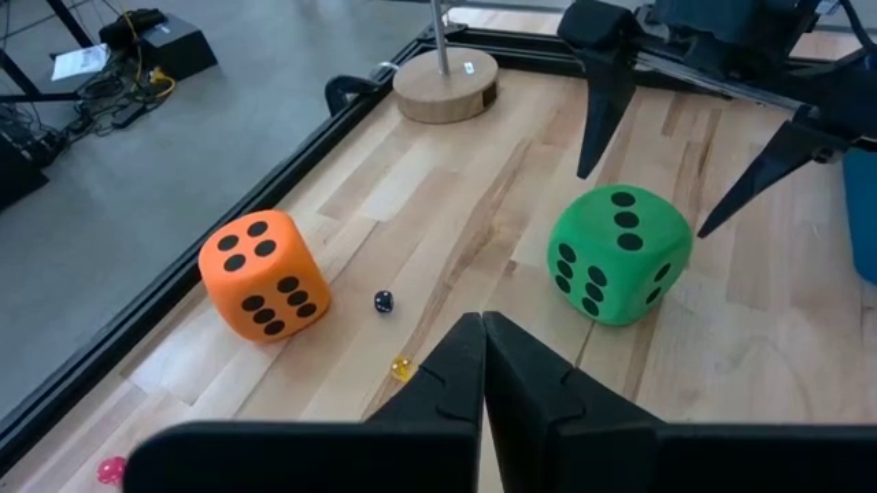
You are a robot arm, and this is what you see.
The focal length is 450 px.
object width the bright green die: 0.103 m
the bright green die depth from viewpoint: 0.303 m
